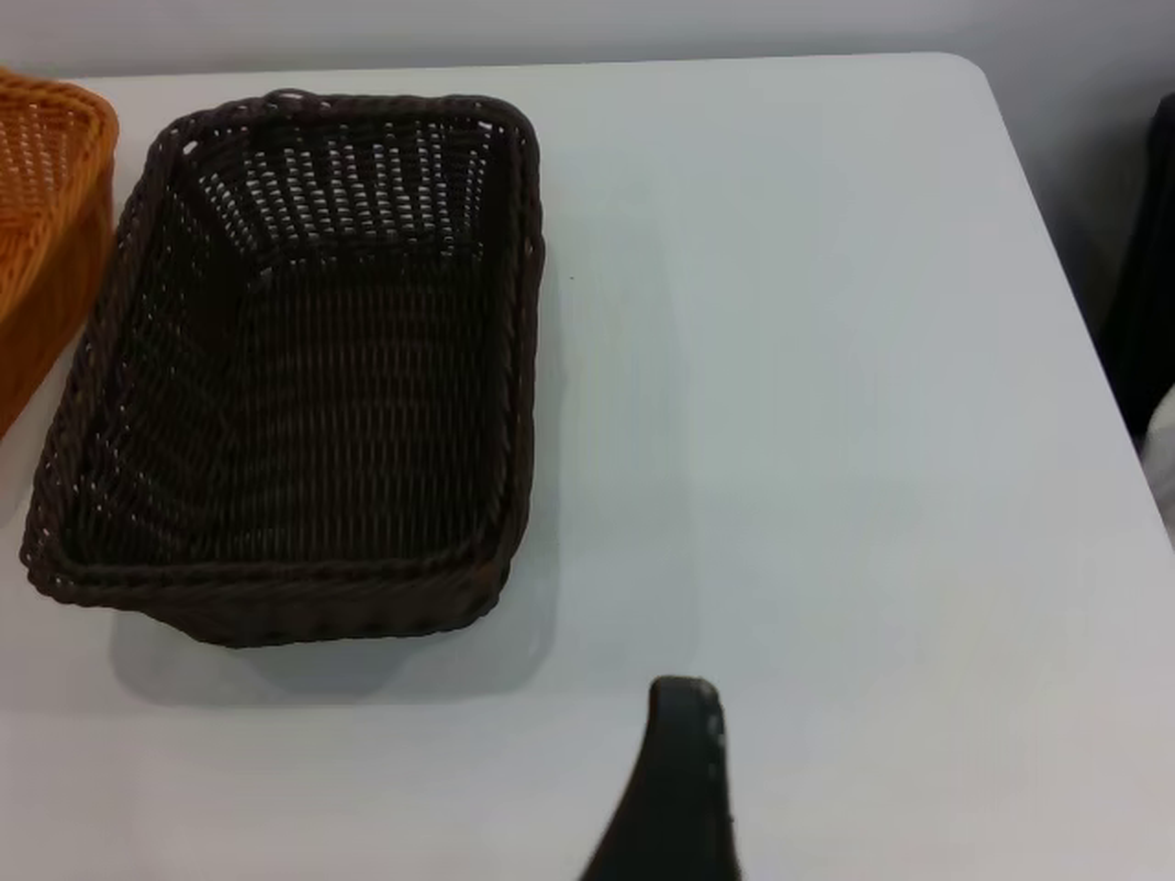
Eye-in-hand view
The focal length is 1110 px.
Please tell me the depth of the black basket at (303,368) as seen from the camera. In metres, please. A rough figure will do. 0.58 metres
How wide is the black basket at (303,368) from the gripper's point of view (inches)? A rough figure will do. 8 inches
